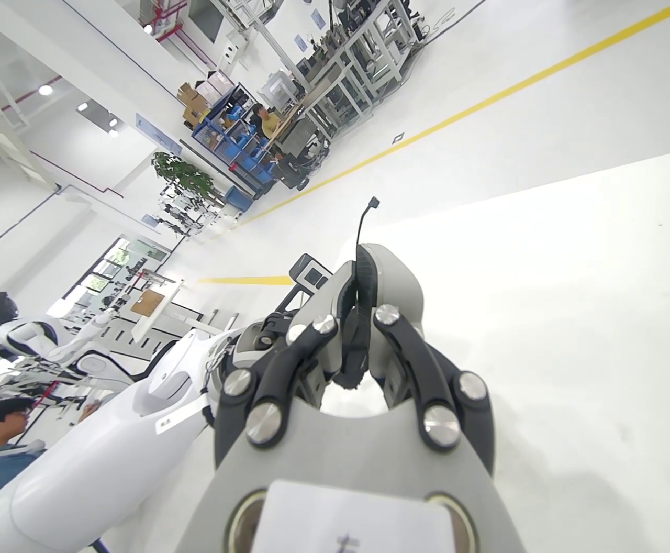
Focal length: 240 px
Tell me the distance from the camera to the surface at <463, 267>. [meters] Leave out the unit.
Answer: 0.36
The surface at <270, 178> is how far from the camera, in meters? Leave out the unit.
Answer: 4.79
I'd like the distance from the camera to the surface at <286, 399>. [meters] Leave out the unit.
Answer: 0.07
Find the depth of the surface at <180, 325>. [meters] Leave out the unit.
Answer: 2.81
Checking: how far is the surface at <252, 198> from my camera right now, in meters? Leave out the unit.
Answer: 5.19
